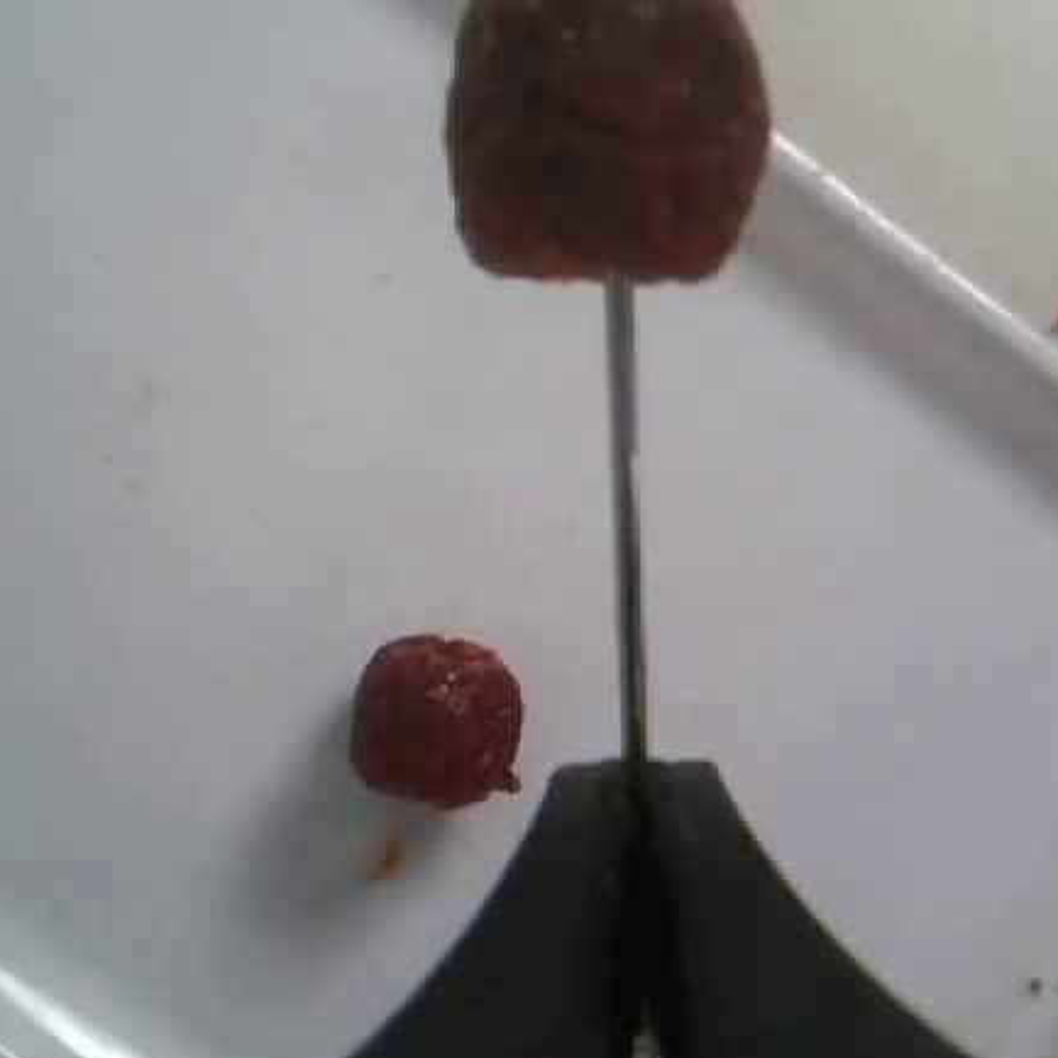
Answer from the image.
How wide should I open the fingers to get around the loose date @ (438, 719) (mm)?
25

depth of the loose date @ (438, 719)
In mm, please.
174

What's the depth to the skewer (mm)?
208

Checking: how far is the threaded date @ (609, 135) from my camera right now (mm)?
93

